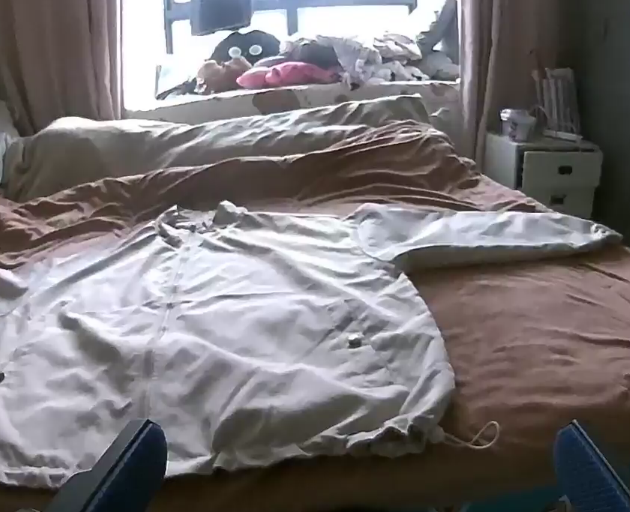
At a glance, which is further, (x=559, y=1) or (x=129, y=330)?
(x=559, y=1)

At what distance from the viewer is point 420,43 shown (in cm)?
214.5

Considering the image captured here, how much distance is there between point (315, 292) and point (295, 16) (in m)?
2.454

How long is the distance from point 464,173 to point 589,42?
118.3 centimetres

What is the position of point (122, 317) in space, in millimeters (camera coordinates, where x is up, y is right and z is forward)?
(-82, -272, 609)

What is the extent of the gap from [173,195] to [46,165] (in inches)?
21.46

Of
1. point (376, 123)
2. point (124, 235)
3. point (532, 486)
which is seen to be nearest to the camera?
point (532, 486)

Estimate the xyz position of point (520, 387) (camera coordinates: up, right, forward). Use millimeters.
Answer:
(-128, 200, 410)

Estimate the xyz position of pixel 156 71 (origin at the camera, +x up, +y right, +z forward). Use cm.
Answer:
(107.1, -93.1, 243.0)

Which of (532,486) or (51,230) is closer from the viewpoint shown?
(532,486)

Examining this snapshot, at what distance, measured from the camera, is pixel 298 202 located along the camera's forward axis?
105.6cm

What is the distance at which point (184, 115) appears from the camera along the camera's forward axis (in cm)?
191.9

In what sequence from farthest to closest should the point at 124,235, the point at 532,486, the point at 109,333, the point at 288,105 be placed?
the point at 288,105 → the point at 124,235 → the point at 109,333 → the point at 532,486

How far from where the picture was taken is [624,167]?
150.5cm

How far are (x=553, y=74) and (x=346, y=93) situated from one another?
35.88 inches

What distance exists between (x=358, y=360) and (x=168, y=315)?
28.2 centimetres

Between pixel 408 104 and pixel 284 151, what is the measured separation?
429mm

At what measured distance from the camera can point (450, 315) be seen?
547 mm

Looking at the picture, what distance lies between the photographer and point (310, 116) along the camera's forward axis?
142.8 cm

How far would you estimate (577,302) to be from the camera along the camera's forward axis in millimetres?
548

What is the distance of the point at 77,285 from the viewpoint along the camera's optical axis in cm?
73.8

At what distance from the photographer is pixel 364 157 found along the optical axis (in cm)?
112.4
